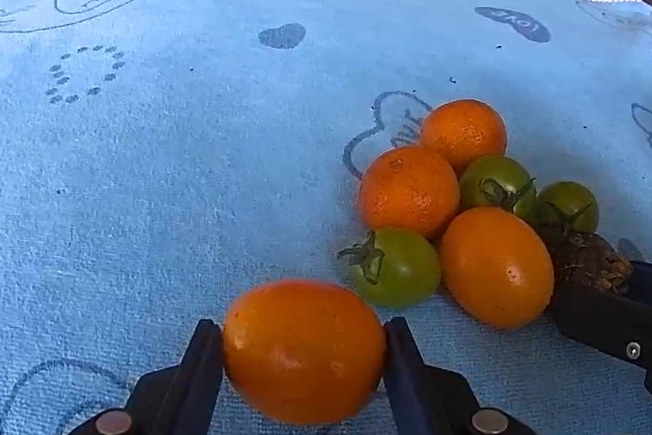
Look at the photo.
Q1. Is the orange tomato small enough across to fit a 8 centimetres opening?
A1. Yes

